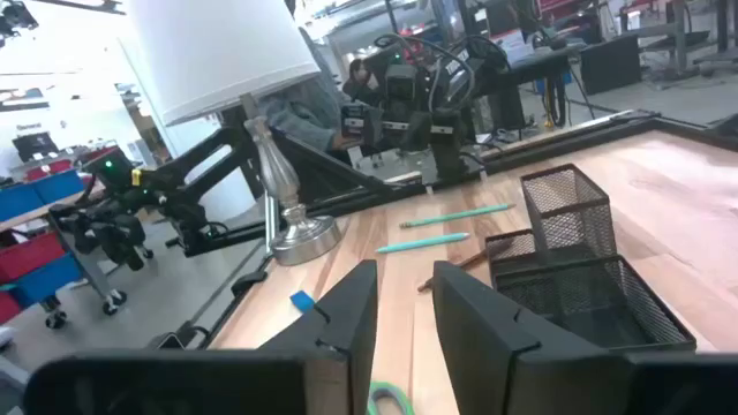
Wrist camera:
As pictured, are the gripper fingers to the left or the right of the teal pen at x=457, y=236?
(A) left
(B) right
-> A
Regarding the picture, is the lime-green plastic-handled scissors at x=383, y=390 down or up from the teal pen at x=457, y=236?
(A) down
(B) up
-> A
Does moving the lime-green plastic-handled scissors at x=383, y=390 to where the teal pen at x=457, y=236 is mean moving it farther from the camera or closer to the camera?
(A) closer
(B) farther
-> B
